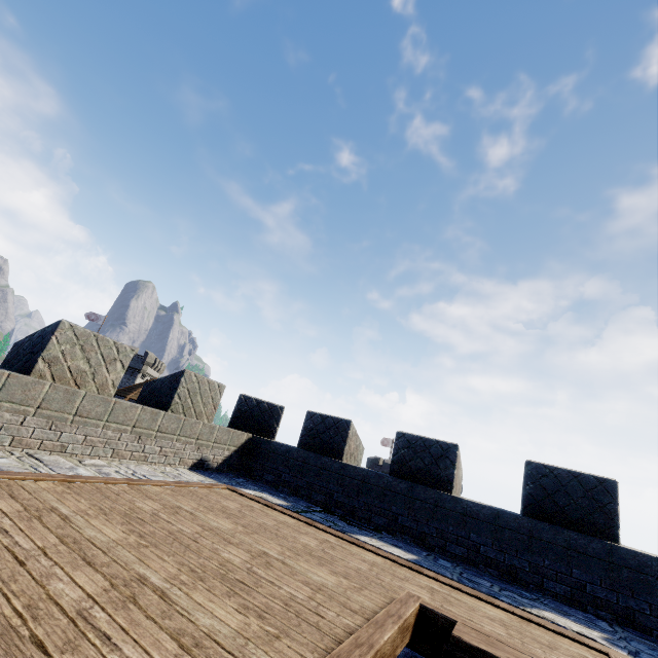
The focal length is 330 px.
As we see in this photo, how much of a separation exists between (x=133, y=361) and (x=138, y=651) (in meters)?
57.8

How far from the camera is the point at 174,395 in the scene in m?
7.21

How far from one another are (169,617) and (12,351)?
5.90 m

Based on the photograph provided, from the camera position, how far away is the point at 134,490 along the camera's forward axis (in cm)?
451

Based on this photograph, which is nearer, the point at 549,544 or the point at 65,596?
the point at 65,596

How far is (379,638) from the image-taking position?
233 cm

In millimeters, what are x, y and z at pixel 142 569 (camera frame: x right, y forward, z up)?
(-1439, 2537, -1851)

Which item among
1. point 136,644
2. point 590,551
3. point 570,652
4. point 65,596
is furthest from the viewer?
point 590,551

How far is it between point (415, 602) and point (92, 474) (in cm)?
454

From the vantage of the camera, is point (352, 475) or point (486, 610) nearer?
point (486, 610)

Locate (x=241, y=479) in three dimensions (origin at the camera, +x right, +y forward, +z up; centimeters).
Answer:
(-210, 788, -361)

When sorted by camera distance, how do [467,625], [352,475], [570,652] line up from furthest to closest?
1. [352,475]
2. [570,652]
3. [467,625]

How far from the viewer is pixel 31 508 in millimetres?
3047

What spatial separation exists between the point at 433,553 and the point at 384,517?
1.12 metres

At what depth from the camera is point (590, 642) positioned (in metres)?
3.61

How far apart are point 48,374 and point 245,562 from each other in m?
4.48

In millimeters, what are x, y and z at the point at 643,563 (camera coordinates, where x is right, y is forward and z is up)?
(4669, 4891, -3492)

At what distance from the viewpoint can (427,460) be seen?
704 cm

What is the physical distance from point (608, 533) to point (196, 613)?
648cm

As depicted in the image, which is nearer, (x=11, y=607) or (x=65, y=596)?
(x=11, y=607)

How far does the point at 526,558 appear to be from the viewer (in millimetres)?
5488

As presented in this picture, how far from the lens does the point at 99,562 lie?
2.45 meters

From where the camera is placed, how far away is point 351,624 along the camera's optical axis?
2.60 metres
